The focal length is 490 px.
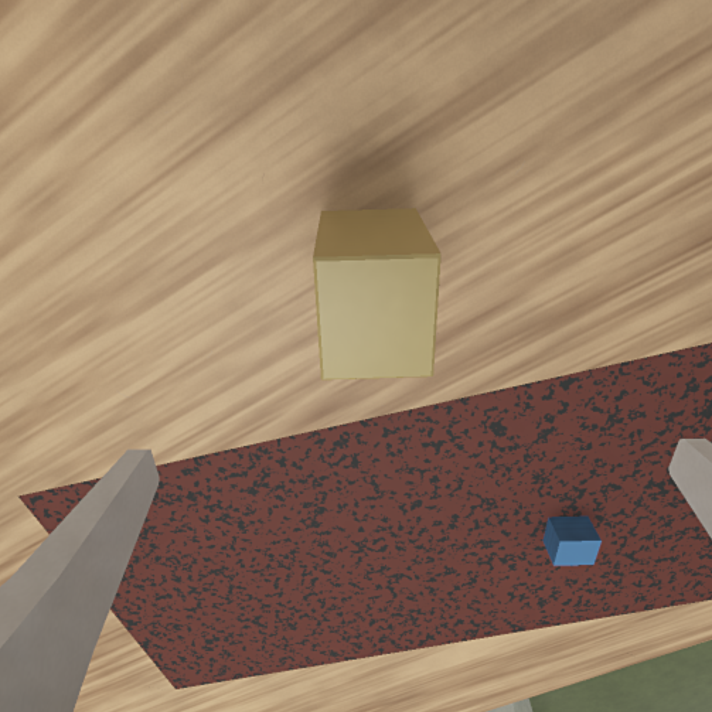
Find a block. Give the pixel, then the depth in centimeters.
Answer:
[375, 293], 15.2 centimeters

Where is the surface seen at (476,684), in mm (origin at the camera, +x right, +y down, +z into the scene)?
(93, 252, 382)

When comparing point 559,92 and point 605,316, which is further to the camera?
point 605,316

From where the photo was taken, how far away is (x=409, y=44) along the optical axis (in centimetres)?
17.1

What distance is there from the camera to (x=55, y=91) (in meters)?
0.176

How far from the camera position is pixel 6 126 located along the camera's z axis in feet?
0.595

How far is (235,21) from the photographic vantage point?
0.167 m

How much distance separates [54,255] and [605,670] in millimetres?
456

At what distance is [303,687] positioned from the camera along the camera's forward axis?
379 millimetres

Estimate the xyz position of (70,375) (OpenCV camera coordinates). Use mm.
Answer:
(-139, 9, 237)

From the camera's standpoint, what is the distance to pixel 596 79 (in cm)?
17.8

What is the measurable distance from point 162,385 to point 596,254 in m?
0.211

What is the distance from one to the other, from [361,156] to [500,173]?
56 millimetres

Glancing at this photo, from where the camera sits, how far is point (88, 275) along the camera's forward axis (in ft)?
0.694

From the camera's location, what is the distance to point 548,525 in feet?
0.958

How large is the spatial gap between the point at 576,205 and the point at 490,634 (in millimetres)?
299

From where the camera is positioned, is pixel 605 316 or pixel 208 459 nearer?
pixel 605 316

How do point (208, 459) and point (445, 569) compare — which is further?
point (445, 569)
